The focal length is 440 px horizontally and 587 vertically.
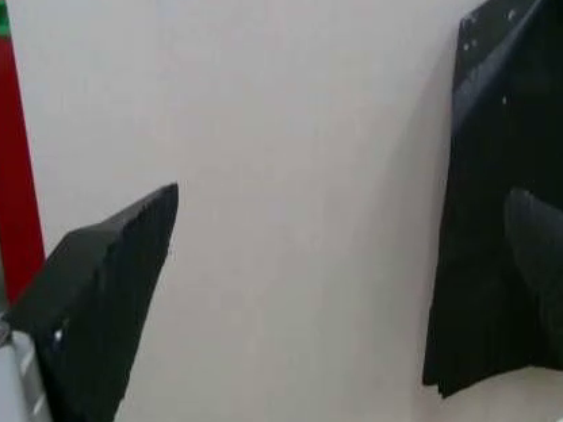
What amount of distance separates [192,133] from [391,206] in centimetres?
23.0

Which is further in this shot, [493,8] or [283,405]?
[283,405]

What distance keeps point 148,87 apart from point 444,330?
37.3 cm

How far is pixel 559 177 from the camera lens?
16.44 inches

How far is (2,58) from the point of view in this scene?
2.062 feet

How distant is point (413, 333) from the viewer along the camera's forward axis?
52.2cm

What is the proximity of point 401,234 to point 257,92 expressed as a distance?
200mm

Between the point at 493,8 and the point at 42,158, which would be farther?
the point at 42,158

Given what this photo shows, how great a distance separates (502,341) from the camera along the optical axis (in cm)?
46.4

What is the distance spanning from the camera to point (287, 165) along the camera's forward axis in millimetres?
485

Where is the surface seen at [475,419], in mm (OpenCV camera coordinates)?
(251, 201, 545)

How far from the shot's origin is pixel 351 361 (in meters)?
0.539

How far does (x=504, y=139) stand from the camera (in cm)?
40.7

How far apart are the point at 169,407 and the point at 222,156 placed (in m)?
0.270

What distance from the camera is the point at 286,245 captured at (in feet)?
1.670

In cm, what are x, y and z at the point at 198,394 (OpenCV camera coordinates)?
(-10.5, 17.9, 57.4)

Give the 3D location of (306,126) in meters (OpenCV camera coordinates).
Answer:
(0.029, -0.068, 0.472)

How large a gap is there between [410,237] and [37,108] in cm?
43.5

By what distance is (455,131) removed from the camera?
1.342 ft

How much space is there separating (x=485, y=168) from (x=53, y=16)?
460 mm

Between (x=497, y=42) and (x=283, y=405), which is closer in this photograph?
(x=497, y=42)
